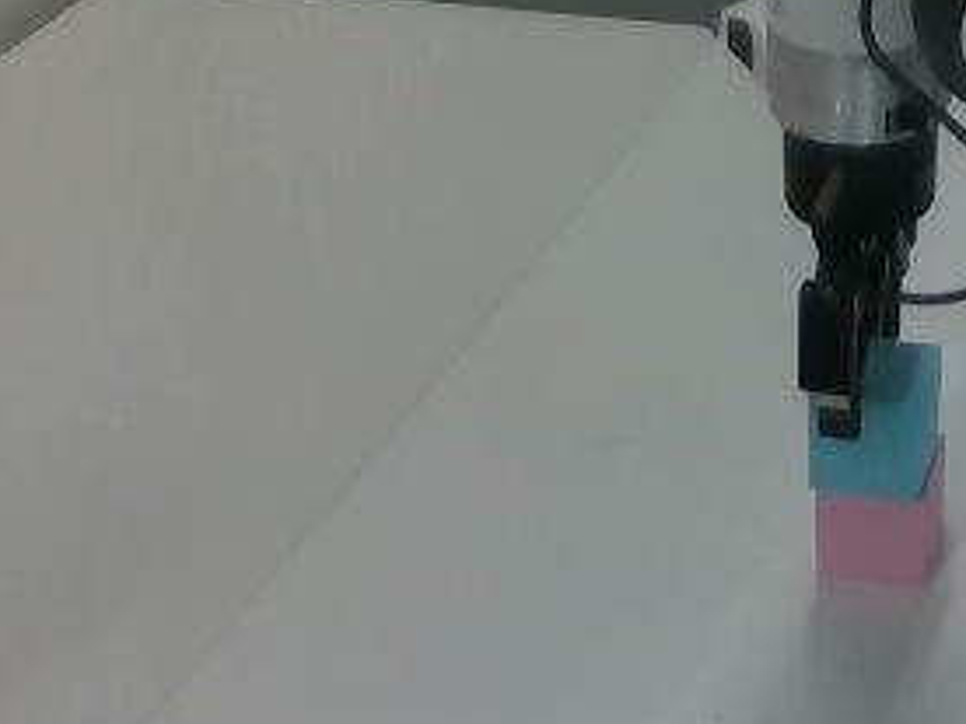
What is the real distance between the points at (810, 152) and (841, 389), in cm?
11.7
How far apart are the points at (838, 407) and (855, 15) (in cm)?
20.9
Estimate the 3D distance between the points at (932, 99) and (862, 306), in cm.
12.0
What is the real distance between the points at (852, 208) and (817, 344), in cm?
6.7
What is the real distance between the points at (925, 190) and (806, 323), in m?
0.086
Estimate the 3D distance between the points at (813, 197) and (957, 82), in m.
0.156
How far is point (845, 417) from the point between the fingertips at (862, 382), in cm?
6.0
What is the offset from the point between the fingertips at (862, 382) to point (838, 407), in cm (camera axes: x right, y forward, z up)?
-1.7, -5.7, -1.6
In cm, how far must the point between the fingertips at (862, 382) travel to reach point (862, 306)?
7.4
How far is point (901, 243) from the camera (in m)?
1.073
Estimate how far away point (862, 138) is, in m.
0.983
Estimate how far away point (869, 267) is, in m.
1.046
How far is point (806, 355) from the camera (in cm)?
103.5
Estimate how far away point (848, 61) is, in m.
0.957
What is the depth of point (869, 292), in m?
1.057
